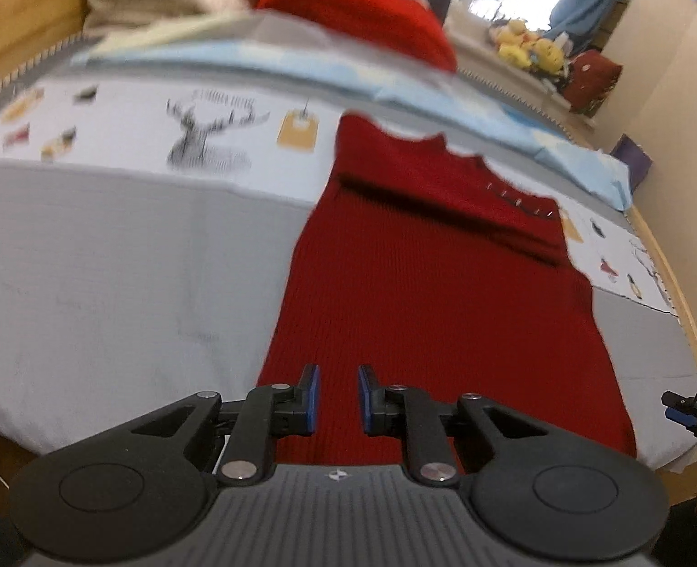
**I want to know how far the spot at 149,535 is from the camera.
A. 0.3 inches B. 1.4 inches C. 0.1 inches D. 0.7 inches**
B. 1.4 inches

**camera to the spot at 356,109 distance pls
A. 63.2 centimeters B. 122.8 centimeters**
A. 63.2 centimeters

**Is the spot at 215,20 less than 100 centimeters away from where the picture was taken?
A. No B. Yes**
B. Yes

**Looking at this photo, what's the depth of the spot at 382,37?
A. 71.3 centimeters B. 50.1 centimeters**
A. 71.3 centimeters

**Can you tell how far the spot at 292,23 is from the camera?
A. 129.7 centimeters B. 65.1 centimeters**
B. 65.1 centimeters

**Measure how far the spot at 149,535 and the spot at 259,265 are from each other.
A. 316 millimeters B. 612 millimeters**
A. 316 millimeters

